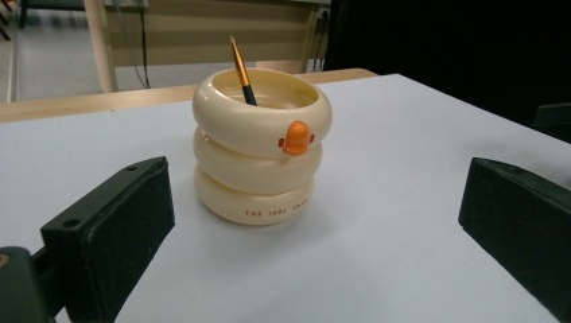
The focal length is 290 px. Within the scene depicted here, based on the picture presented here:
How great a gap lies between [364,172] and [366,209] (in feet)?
0.198

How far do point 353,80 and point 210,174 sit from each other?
0.458m

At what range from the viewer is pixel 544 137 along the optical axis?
1.565 feet

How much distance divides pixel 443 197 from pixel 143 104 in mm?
401

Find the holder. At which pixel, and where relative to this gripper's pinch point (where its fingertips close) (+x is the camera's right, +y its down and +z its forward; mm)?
(261,147), offset (-25, -15, 72)

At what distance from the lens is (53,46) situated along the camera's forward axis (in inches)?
96.86

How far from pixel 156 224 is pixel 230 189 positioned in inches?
5.00

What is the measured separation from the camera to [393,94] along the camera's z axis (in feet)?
1.803

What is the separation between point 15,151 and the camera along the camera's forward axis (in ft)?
0.864

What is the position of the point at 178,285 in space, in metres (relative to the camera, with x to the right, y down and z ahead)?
(-0.066, 0.078, 0.181)

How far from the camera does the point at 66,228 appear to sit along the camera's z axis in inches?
2.18

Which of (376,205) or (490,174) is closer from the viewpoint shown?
(490,174)

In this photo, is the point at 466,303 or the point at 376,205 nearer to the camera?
the point at 466,303

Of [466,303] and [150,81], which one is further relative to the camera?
[150,81]

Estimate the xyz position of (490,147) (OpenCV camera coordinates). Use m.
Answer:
(0.301, -0.019, 0.421)

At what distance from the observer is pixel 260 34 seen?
1.698 m

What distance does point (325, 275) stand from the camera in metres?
0.204

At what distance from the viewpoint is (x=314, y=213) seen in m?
0.254
